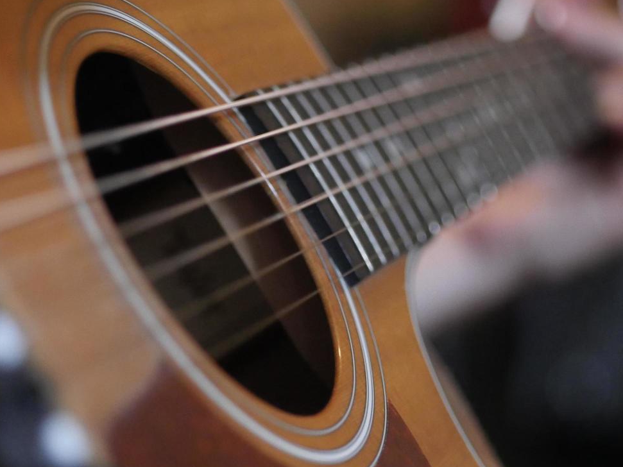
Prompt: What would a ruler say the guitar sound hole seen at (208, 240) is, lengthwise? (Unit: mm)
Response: 111 millimetres end to end.

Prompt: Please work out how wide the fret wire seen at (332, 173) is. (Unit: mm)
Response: About 3 millimetres across.

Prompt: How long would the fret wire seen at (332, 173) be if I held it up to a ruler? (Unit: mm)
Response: I make the fret wire seen at (332, 173) about 54 millimetres.

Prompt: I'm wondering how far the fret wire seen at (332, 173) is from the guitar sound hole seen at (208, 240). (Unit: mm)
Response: About 42 millimetres, straight-line.

